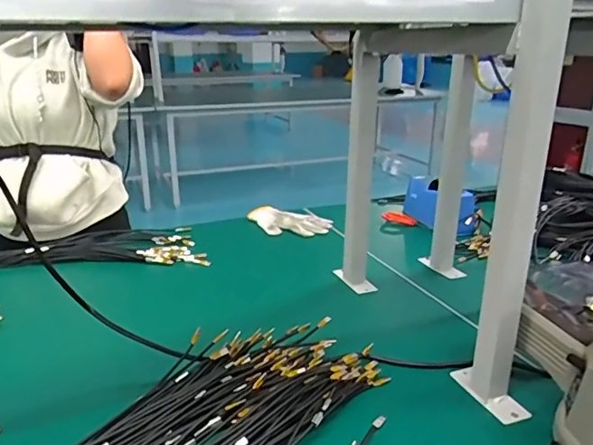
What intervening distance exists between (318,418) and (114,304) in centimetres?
50.7

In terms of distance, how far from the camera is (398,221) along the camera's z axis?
4.028ft

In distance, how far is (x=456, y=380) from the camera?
0.641m

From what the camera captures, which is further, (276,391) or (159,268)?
(159,268)

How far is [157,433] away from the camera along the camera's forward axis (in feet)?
1.740

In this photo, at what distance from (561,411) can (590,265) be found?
51.2 centimetres

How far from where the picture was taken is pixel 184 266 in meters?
0.995

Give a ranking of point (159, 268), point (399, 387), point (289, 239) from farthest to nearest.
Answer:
point (289, 239), point (159, 268), point (399, 387)

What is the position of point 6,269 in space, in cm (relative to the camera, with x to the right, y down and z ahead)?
(-55.6, 9.0, 96.7)

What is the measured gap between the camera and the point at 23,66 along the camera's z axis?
1122mm

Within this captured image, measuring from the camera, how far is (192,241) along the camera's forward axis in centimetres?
111.6

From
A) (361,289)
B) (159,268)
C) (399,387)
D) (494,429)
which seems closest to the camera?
(494,429)

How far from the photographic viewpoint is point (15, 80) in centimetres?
112.7

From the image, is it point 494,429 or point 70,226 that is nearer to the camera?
point 494,429

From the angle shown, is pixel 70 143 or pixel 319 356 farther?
pixel 70 143

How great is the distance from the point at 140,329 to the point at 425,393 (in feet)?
1.722

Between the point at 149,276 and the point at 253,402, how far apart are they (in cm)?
45.4

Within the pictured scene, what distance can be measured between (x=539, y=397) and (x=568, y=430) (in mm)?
98

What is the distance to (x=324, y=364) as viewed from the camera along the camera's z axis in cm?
62.6

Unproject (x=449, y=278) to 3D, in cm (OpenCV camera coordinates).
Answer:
(28.3, 10.3, 93.5)

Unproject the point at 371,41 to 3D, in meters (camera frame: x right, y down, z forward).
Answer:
(0.115, -0.278, 0.778)

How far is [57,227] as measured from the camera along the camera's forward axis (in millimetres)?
1165

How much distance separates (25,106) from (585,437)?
117.2 cm
